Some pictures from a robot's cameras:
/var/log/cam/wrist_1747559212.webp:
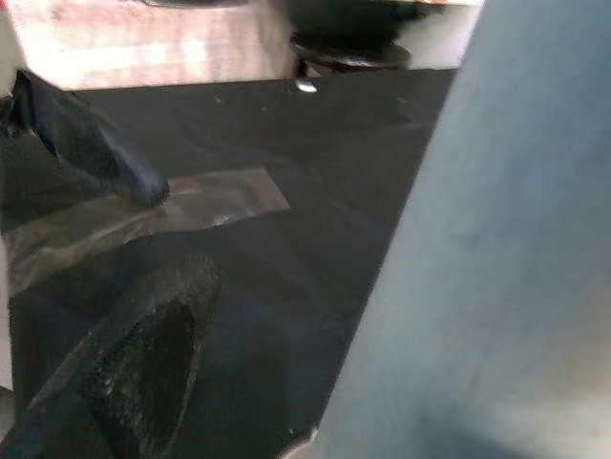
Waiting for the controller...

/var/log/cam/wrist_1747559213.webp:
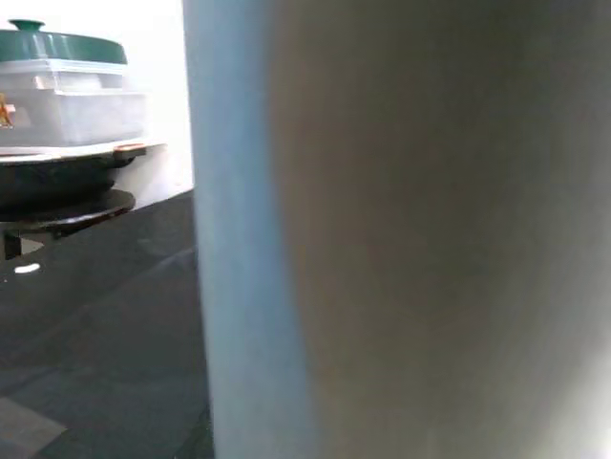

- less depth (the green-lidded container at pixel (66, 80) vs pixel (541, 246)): pixel (541, 246)
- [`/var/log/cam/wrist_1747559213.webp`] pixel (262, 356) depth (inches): 2.3
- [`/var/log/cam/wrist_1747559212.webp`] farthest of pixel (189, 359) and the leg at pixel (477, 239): pixel (189, 359)
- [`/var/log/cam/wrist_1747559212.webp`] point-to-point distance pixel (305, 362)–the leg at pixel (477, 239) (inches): 5.4
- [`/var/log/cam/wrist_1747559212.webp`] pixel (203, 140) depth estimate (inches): 11.6
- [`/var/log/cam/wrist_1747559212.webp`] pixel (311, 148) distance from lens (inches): 12.3
